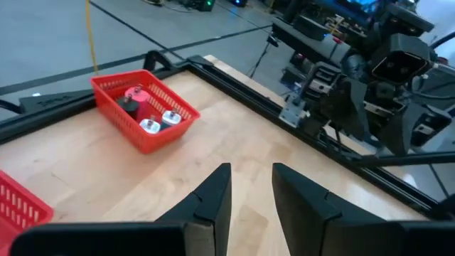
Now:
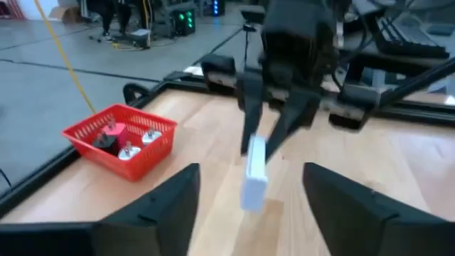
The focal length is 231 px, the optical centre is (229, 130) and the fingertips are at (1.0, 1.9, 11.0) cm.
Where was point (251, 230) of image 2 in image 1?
[238, 235]
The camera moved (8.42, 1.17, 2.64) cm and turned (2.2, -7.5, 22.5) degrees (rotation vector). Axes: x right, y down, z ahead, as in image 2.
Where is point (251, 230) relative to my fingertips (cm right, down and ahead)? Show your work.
Same point in image 1: (238, 235)
Lens distortion: small
Without the rotation = (238, 235) rotated by (-2.2, 7.5, -22.5) degrees = (312, 231)
Parallax in x = 312 - 251 = 61 px
Pixels from centre = 312 - 229 = 83 px
Depth = (focal length · move right - pixels from centre · move ahead) / parallax = (231 · 8.42 - 83 · 2.64) / 61 = (1945.02 - 219.12) / 61 = 1725.9 / 61 = 28.3 cm
Right of the camera = (x - centre x) · depth / focal length = (251 - 229) · 28.3 / 231 = 2.7 cm
Down from the camera = (y - centre y) · depth / focal length = (230 - 130) · 28.3 / 231 = 12.3 cm
From the fingertips = (right, down, depth) - fingertips = (2.7, 12.3, 28.3) - (1.0, 1.9, 11.0) = (1.7, 10.4, 17.3) cm
Would the fingertips close on that exact spot? no
